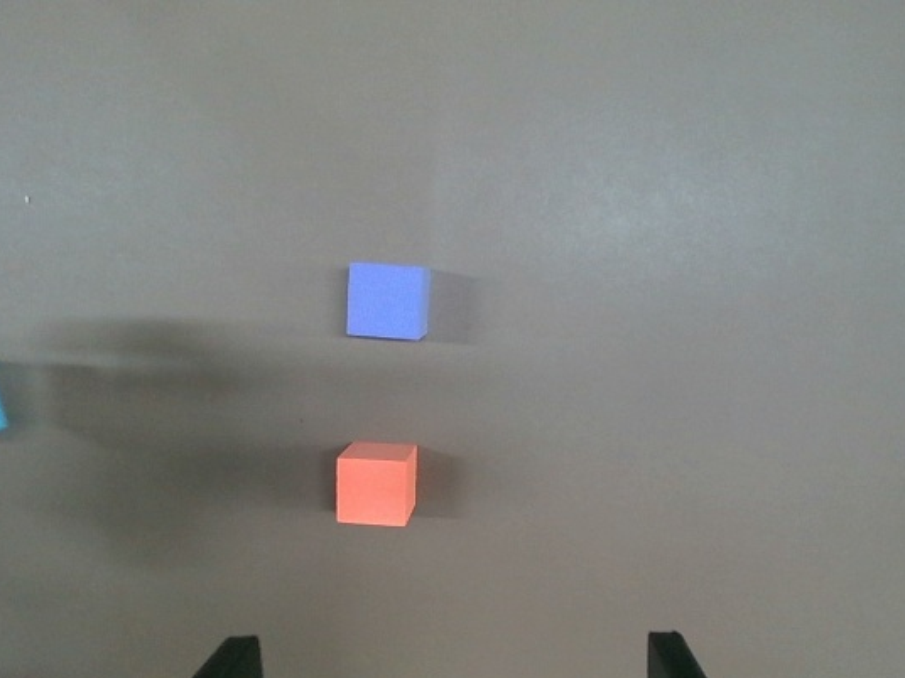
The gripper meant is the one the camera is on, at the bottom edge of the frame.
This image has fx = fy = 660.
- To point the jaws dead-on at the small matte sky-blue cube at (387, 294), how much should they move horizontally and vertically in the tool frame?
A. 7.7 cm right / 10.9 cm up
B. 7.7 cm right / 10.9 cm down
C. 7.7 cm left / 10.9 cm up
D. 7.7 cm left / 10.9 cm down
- C
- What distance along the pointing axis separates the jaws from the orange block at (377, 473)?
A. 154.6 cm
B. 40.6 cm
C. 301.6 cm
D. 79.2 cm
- B
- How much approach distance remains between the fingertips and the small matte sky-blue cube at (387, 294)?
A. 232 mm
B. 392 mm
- B
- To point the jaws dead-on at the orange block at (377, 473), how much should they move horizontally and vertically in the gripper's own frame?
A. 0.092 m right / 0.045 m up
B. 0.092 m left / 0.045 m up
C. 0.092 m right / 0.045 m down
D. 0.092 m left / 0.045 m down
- D
